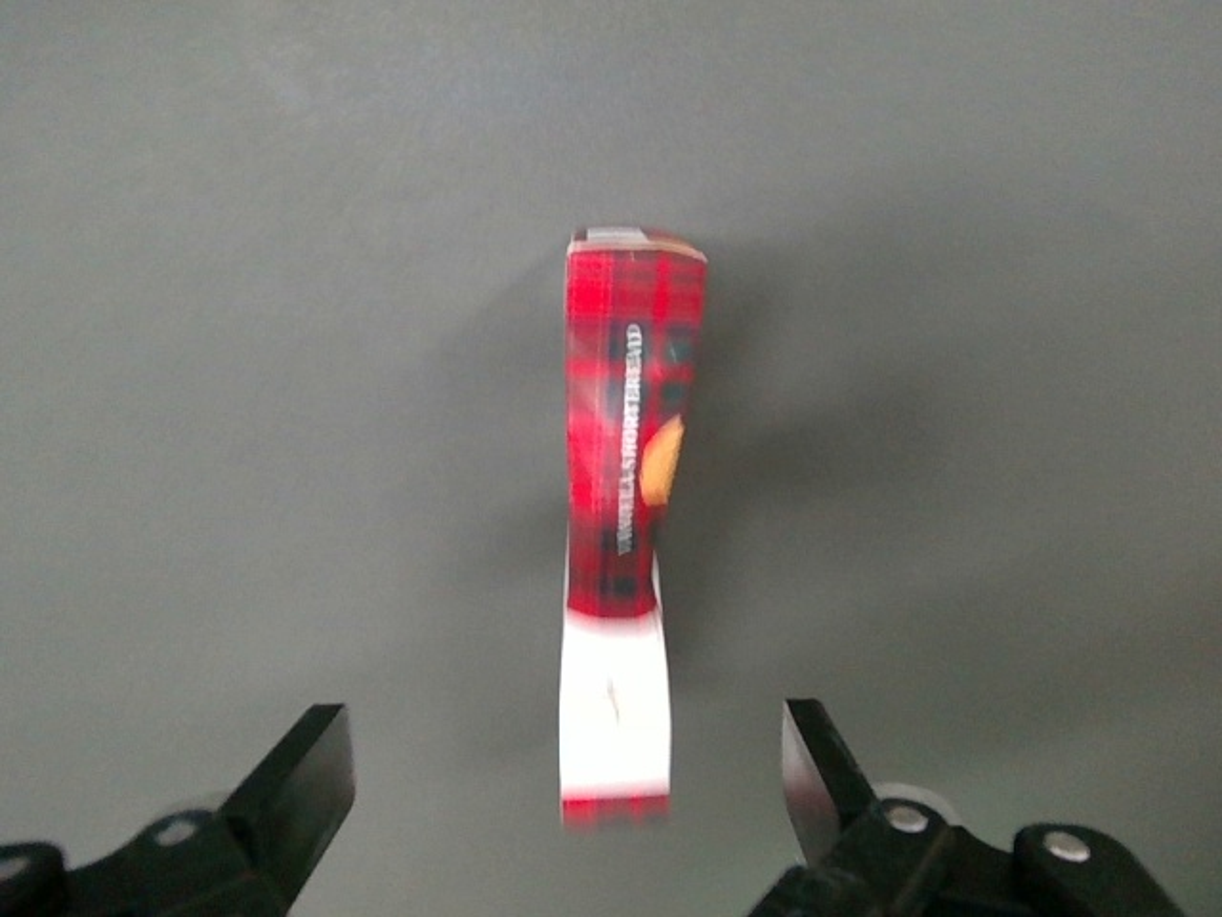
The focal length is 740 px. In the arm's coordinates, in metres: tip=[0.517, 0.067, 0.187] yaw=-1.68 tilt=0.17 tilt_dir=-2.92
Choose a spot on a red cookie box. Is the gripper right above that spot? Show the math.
Red cookie box: pixel (625, 516)
Where the gripper would land: (563, 529)
Gap right in the image ≈ 0.020 m
Gap up in the image ≈ 0.008 m
Image right, in the arm's axes = (cos(yaw), sin(yaw)) = (cos(-1.68), sin(-1.68)) = (-0.109, -0.994)
Image up, in the arm's axes = (-sin(yaw), cos(yaw)) = (0.994, -0.109)
Move = gap right × image right + gap up × image up = 0.020 × (-0.109, -0.994) + 0.008 × (0.994, -0.109) = (0.006, -0.021) m
Goal = tip + move = (0.517, 0.067) + (0.006, -0.021) = (0.523, 0.046) m
Distance to move = √(0.006² + (-0.021)²) = 0.022 m
Lined up (within 0.02 m)? 0.022 ≥ 0.02, so no
